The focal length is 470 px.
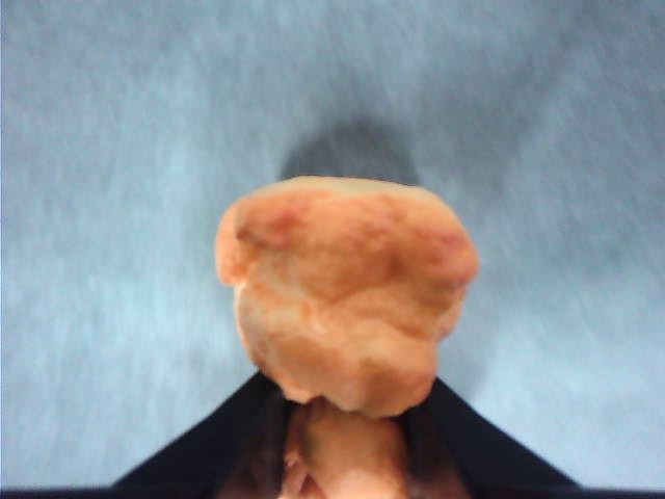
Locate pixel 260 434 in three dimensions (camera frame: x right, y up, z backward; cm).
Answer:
(-1.4, -3.3, -8.4)

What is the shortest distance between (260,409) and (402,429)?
30mm

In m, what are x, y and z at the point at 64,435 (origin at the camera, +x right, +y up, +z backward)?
(-0.098, -0.066, -0.167)

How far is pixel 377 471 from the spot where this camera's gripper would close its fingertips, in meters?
0.04

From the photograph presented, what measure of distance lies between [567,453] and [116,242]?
0.507ft

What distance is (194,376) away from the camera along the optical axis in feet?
0.50

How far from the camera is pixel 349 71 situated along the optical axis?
0.12 metres

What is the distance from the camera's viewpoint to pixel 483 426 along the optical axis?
81mm

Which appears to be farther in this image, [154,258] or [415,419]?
[154,258]

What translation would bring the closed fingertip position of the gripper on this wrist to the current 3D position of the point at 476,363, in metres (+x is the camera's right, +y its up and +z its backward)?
(0.040, -0.005, -0.019)

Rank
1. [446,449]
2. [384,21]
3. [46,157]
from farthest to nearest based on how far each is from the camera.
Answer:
[46,157]
[384,21]
[446,449]

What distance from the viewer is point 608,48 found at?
0.11 metres

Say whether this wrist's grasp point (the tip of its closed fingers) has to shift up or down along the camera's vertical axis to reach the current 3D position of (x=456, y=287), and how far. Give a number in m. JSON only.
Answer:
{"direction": "up", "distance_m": 0.022}

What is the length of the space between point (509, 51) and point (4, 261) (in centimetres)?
15.6

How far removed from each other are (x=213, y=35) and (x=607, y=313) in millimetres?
129

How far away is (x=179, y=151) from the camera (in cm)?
12.8

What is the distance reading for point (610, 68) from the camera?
0.11 metres

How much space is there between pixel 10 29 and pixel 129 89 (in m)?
0.03

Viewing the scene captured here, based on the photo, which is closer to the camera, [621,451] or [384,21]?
[384,21]

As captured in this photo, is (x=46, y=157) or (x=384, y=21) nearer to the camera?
(x=384, y=21)

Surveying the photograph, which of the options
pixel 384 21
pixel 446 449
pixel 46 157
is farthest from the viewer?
pixel 46 157

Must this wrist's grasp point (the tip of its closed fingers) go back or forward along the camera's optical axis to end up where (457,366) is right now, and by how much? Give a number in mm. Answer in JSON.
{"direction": "forward", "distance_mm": 20}

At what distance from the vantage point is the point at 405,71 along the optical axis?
0.380 ft

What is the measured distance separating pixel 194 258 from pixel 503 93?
0.314 ft

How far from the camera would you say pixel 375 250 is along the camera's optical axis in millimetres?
84

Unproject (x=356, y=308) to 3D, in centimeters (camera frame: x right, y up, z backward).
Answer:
(0.3, -1.1, -8.4)

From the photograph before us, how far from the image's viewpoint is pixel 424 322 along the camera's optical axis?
0.08m
